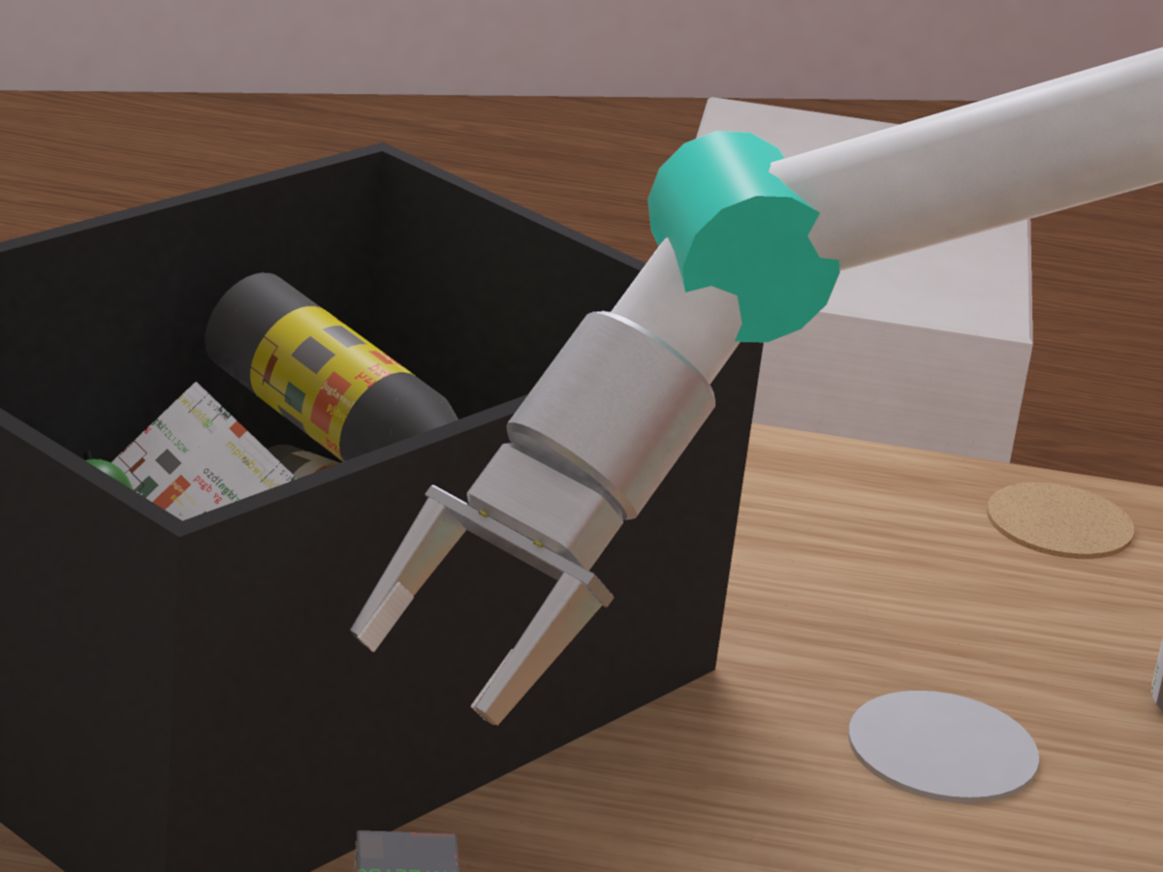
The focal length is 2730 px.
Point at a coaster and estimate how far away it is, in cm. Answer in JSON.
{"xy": [1060, 520], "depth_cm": 175.0}
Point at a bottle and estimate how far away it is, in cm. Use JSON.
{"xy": [318, 369], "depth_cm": 146.0}
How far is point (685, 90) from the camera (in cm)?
465.5
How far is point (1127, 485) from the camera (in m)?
1.813
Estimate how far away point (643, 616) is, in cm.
147.3
